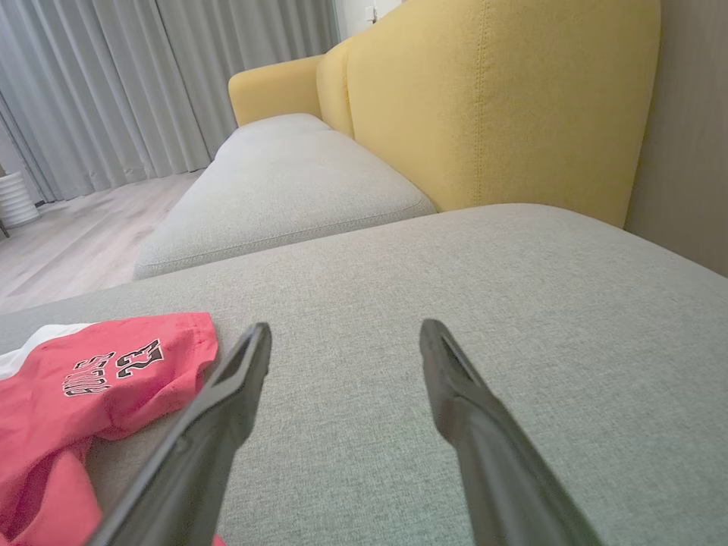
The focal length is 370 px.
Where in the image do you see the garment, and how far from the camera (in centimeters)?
(43, 394), 20.7 centimeters

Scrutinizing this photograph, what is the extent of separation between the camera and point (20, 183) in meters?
2.71

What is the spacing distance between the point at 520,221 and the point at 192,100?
366.3cm

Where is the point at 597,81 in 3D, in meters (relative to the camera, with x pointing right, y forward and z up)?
(0.335, 0.568, 0.274)

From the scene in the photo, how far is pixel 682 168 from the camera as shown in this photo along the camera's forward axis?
1.950ft

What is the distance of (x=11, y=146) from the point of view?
3057mm

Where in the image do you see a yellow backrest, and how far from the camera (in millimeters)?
[498, 99], 567 millimeters

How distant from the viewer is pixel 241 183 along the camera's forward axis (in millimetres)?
842

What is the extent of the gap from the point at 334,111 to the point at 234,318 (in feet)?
5.96

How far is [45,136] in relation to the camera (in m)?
3.14

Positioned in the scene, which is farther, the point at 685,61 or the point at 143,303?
the point at 685,61

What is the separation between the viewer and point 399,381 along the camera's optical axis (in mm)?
228

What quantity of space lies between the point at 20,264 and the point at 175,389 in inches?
93.61

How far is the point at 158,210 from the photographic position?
2.35 m

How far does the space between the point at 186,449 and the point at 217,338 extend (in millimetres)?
233

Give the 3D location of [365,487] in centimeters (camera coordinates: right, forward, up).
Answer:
(0.1, 17.4, -10.5)

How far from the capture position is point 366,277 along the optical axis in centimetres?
34.7

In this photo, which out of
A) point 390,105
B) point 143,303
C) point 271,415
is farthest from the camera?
point 390,105

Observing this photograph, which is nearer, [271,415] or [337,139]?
[271,415]
